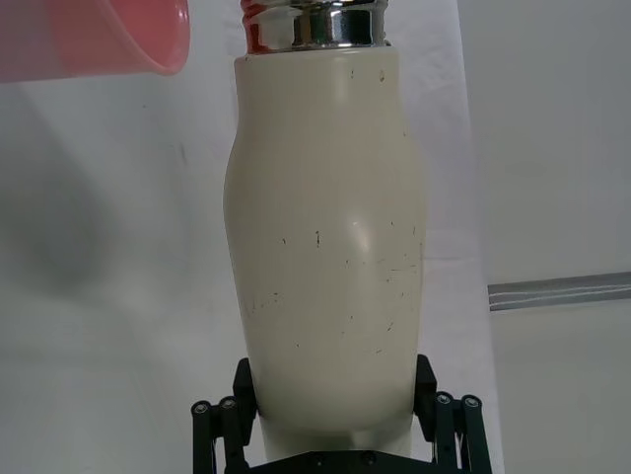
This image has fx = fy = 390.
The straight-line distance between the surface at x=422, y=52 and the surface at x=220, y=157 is 31.1 centimeters.
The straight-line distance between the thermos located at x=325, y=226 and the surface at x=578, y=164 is 78.4 centimeters.
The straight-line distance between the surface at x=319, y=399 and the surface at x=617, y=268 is 81.8 centimeters.
